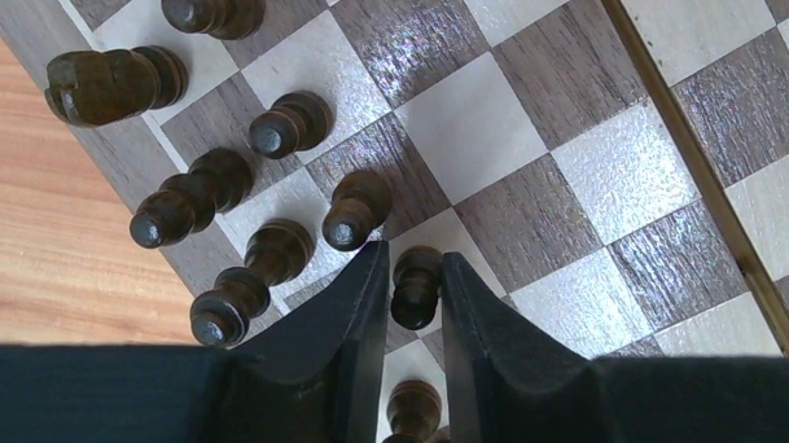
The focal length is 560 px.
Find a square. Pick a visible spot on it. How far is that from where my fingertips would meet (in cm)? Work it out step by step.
Where the fingertips would meet: at (412, 260), depth ≈ 14.9 cm
Square: at (468, 126), depth ≈ 14.7 cm
Forward = object depth - fingertip depth = 14.7 - 14.9 = -0.2 cm
Right of the fingertips ≈ 1.5 cm
Down from the fingertips ≈ -3.5 cm
Distance = sqrt(forward^2 + right^2 + down^2) = sqrt((-0.2)^2 + 1.5^2 + (-3.5)^2) = 3.8 cm
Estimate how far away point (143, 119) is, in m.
0.157
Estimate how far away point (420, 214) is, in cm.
15.6
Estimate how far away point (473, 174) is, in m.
0.151
